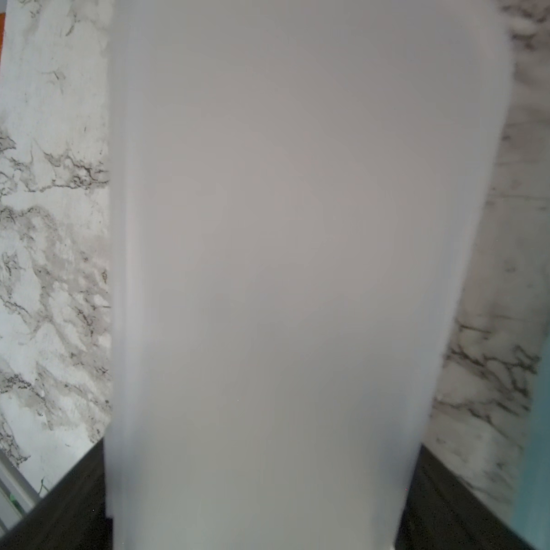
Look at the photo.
<question>If the gripper were to line up with the marble seen at (x=39, y=346), would it shift left or right?</question>
<answer>Left</answer>
<question>Find the depth of the marble seen at (x=39, y=346).</question>
<answer>~22.4 cm</answer>
